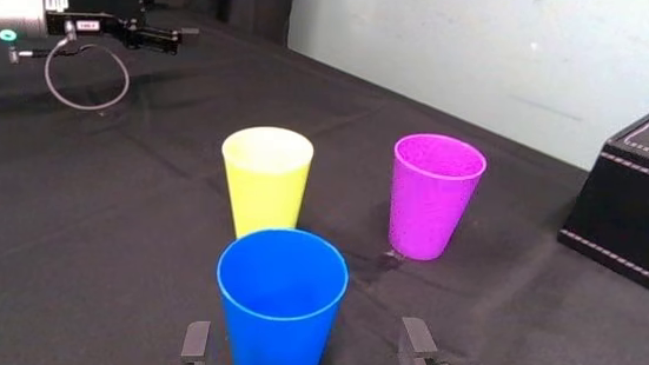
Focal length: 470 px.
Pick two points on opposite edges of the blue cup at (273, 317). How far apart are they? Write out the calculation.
Physical size ≈ 5.0 cm
Endpoints: (226, 317), (333, 317)
Size in the image = 333 - 226 = 107 px
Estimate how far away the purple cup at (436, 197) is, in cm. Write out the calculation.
Physical size ≈ 9.4 cm
Endpoints: (433, 258), (441, 136)
Size in the image = √((441 - 433)² + (258 - 136)²) = 122 px
Depth = focal length · physical size / size in the image = 470 · 9.4 / 122 = 36.2 cm
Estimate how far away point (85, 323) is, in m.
0.29
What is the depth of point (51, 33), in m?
0.46
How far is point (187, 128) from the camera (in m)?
0.52
